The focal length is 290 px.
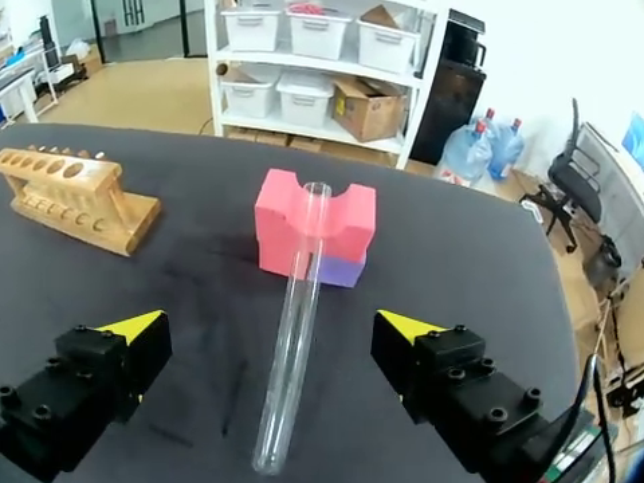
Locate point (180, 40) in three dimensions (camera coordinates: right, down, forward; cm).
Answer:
(-164.8, -244.1, 248.7)

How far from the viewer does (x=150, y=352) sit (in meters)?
0.08

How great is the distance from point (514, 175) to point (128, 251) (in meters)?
2.44

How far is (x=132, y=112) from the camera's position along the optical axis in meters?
1.78

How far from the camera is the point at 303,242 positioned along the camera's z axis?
0.632ft

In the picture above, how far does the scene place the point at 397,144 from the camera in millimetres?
1545

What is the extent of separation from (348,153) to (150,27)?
313.2 centimetres

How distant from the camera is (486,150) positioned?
49.55 inches

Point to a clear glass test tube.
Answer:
(293,326)

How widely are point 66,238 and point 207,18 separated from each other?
55.10 inches

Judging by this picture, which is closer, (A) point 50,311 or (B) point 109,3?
(A) point 50,311

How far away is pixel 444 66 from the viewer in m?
1.22

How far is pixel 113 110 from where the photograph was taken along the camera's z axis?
1791 mm

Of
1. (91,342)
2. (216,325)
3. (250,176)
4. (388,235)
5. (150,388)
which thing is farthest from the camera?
(250,176)

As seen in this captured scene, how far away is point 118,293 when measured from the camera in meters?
0.20

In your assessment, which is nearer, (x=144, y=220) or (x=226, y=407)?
(x=226, y=407)

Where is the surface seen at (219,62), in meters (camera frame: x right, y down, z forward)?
(-0.523, -0.956, 1.221)

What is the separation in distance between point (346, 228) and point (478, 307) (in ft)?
0.57

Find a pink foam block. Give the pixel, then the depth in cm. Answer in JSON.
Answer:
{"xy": [279, 231], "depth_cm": 19.5}

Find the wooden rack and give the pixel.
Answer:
(74, 195)
